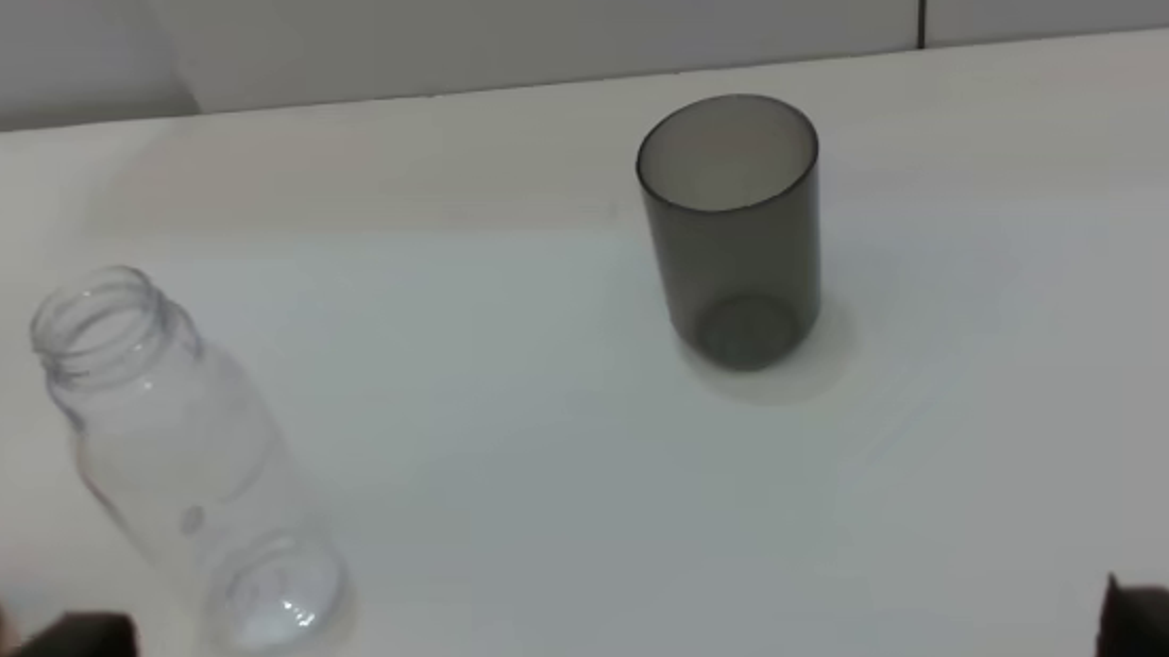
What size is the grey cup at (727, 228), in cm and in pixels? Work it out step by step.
Actual size ≈ 11.5 cm
Opposite edges: (727, 96), (727, 368)
Size in the image = 368 - 96 = 272 px
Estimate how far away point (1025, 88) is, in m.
0.66
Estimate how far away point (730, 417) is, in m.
0.55
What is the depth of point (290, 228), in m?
0.69
